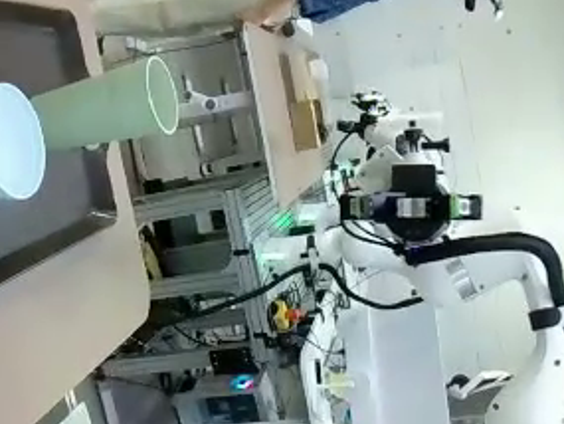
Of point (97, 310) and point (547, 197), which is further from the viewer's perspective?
point (547, 197)

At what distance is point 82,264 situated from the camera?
873 mm

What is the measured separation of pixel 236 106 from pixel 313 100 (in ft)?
2.799

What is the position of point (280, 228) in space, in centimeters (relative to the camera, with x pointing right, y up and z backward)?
(-0.7, -6.4, -274.5)

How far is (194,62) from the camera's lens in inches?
154.19

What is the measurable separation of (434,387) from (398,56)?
10.925 feet

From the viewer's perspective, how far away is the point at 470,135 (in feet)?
16.966

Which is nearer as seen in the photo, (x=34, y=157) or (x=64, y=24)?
(x=34, y=157)

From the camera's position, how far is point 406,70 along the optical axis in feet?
17.082

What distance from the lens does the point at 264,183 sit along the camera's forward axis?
8.846ft

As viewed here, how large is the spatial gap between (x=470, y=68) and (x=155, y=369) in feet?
11.639

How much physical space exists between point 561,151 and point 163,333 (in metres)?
3.588

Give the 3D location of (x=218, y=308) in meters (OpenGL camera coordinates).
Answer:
(-0.214, -0.324, -2.412)

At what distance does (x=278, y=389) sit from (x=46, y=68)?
2311 mm

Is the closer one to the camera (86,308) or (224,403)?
(86,308)

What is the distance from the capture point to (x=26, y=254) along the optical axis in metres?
0.724

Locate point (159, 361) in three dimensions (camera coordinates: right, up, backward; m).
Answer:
(-0.438, -0.533, -2.507)

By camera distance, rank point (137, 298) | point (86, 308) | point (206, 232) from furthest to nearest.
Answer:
point (206, 232) → point (137, 298) → point (86, 308)

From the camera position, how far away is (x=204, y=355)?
2.496 m

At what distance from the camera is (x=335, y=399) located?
8.426 ft

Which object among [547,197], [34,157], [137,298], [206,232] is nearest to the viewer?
[34,157]

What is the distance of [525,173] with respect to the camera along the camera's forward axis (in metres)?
5.099

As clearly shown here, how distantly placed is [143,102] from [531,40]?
15.737 ft
